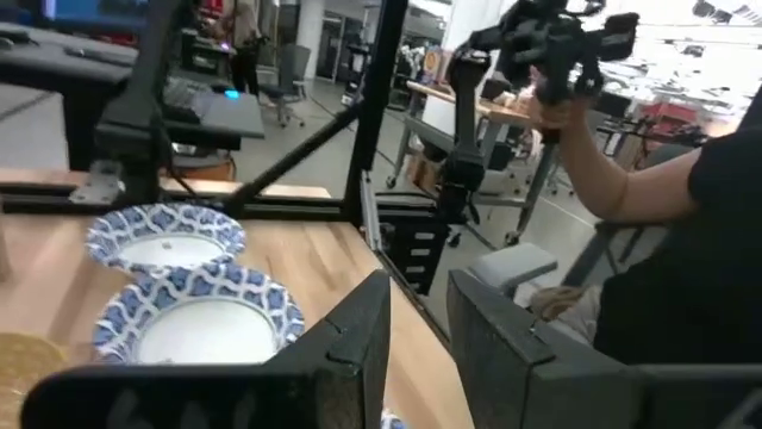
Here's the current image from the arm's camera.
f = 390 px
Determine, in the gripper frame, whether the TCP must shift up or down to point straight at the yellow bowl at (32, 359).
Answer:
down
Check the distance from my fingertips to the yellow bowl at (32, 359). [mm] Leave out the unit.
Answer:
349
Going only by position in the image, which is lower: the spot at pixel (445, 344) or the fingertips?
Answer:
the spot at pixel (445, 344)
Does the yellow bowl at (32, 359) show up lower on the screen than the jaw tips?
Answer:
yes
